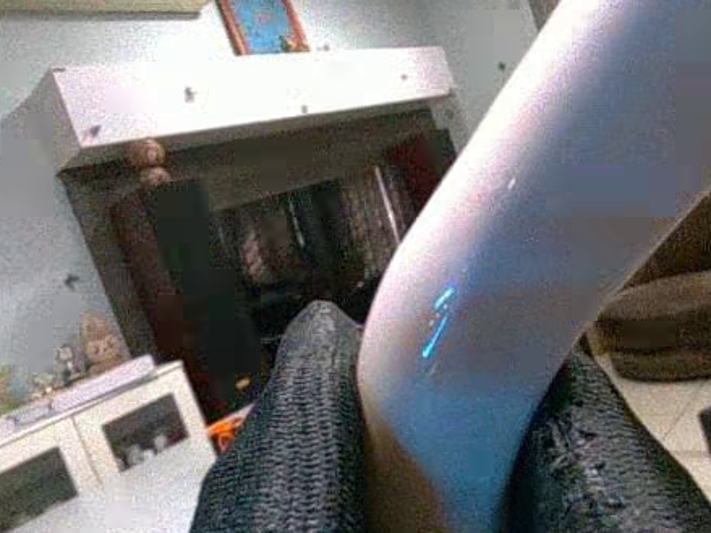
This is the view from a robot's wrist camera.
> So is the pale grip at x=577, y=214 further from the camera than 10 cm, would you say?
no
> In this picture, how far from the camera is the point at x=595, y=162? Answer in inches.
Around 2.5 in.
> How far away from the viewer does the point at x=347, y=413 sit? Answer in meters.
Looks like 0.072 m.
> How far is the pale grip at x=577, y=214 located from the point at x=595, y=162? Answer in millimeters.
My estimate is 5 mm.
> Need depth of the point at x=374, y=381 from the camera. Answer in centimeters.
Approximately 7.3 cm.
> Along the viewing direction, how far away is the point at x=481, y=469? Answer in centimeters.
6.8 cm.
